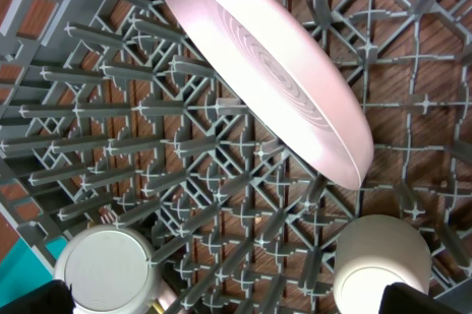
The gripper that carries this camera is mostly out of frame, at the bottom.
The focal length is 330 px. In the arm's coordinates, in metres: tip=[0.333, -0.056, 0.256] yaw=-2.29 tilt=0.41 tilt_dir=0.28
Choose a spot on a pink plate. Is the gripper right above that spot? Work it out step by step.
Pink plate: pixel (225, 33)
Spot straight below the gripper: (315, 163)
Offset right in the image ≈ -0.071 m
Offset up in the image ≈ 0.113 m
Image right, in the arm's axes = (cos(yaw), sin(yaw)) = (cos(-2.29), sin(-2.29)) = (-0.659, -0.752)
Image up, in the arm's axes = (-sin(yaw), cos(yaw)) = (0.752, -0.659)
Move = offset right * image right + offset up * image up = -0.071 * (-0.659, -0.752) + 0.113 * (0.752, -0.659) = (0.132, -0.021) m
Goal = tip + move = (0.333, -0.056) + (0.132, -0.021) = (0.465, -0.077) m
Length of the move = sqrt(0.132^2 + (-0.021)^2) = 0.134 m
Lined up (within 0.02 m)? 0.134 >= 0.02, so no
